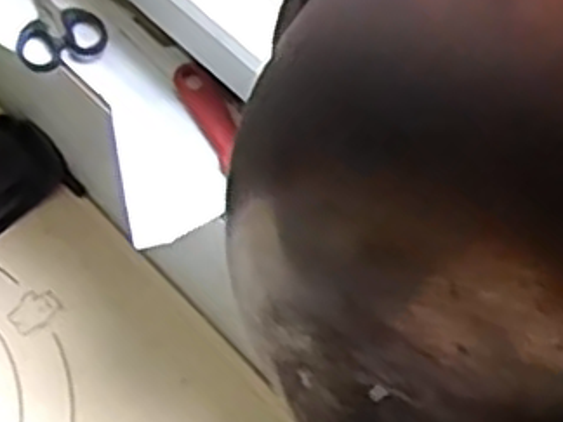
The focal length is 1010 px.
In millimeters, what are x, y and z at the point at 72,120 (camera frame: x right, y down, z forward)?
(-179, -76, 899)

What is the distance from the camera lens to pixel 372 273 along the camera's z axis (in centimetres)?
27.0

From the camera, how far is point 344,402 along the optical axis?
317 millimetres

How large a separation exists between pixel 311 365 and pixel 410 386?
0.155ft

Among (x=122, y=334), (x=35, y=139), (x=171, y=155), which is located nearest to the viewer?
(x=171, y=155)

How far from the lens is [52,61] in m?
0.769

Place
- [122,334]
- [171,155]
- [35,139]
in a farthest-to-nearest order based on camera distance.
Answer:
[35,139] → [122,334] → [171,155]

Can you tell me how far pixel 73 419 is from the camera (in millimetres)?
804

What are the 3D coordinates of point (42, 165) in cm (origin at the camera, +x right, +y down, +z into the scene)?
(-21.6, -3.9, 95.0)

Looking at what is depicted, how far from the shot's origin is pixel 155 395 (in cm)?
82.4

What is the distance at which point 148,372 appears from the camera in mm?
839

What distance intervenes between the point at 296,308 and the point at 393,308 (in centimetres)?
4.3

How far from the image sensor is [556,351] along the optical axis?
9.09 inches

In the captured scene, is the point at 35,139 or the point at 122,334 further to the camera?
the point at 35,139

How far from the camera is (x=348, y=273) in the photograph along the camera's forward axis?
0.275 m

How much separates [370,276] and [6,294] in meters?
0.647

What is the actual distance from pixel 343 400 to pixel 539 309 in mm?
102

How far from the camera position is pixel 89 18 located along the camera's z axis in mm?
794

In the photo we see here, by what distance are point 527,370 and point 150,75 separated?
0.564 m

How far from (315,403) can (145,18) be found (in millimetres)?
490

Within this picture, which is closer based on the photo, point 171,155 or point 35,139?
point 171,155

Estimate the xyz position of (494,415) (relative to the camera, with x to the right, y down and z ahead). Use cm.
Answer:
(5.4, 5.2, 25.0)
